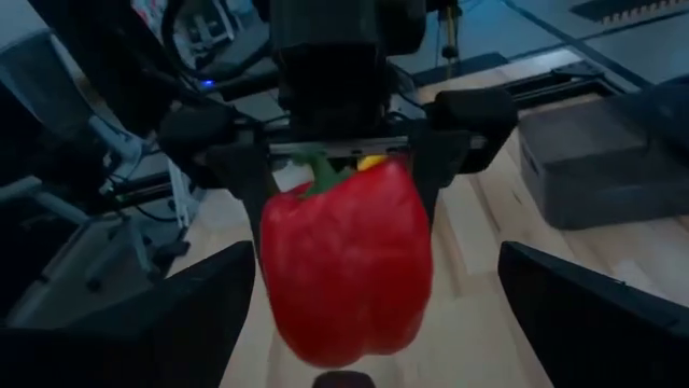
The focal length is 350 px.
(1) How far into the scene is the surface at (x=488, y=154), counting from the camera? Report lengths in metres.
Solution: 0.203 metres
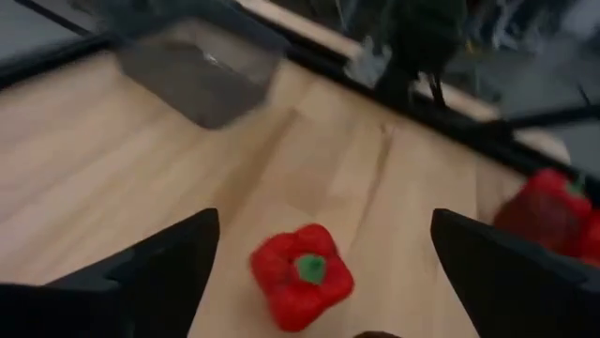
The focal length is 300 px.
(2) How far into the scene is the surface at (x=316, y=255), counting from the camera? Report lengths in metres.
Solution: 0.206 metres
